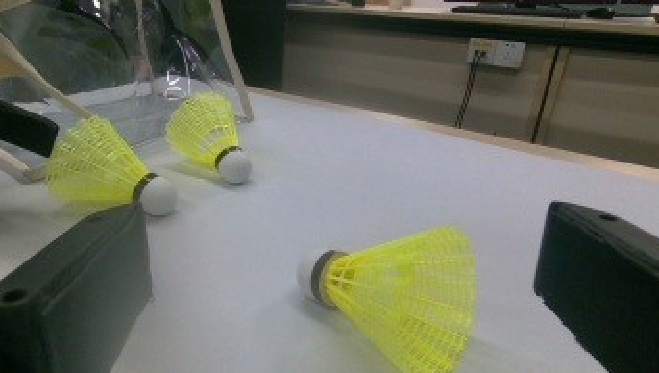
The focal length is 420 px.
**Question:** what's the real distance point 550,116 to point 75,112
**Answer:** approximately 4.9ft

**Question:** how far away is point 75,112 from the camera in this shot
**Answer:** approximately 1.0ft

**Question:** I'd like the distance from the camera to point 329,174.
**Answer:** approximately 1.2ft

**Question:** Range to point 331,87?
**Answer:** approximately 6.2ft

